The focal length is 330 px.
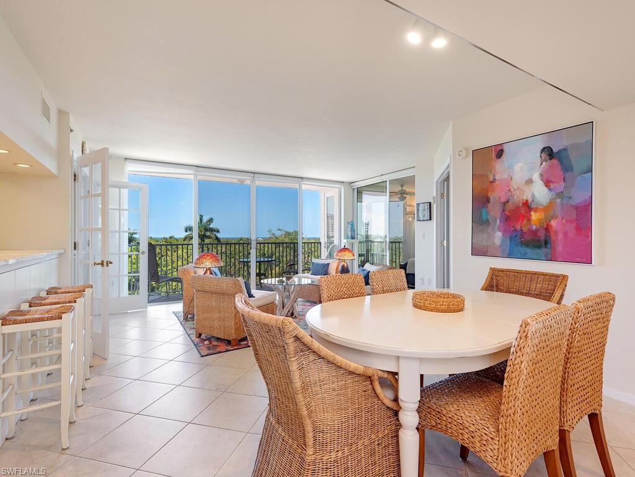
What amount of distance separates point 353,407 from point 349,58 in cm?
216

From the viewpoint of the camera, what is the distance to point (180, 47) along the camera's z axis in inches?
86.0

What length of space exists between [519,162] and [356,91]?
154cm

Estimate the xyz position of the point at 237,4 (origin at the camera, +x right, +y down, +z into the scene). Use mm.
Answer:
(-432, -1257, 1774)

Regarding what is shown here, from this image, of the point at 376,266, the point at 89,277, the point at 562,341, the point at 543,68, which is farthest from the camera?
the point at 376,266

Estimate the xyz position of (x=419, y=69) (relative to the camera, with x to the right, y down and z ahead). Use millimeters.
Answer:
(758, -1251, 2447)

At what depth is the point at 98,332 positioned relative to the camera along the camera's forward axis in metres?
3.12

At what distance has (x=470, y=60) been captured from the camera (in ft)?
7.61

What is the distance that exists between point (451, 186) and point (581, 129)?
1247 mm

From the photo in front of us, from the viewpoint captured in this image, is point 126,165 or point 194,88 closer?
point 194,88

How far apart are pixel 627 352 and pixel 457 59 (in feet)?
7.91

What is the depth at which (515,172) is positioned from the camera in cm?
290

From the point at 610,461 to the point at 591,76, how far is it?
2025mm

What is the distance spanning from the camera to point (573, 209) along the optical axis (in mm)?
2527

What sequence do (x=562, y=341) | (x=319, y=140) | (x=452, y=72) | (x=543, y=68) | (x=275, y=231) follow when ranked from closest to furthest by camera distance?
(x=562, y=341)
(x=543, y=68)
(x=452, y=72)
(x=319, y=140)
(x=275, y=231)

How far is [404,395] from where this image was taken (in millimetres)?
1277

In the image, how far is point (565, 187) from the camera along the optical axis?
101 inches

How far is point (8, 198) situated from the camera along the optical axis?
310 centimetres

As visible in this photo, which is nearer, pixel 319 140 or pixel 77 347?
pixel 77 347

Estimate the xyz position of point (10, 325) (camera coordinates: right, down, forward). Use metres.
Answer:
(-1.54, 0.44, 1.66)

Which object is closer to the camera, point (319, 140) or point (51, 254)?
point (51, 254)

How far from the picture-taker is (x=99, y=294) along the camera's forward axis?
3227mm

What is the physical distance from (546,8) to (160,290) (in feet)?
22.5
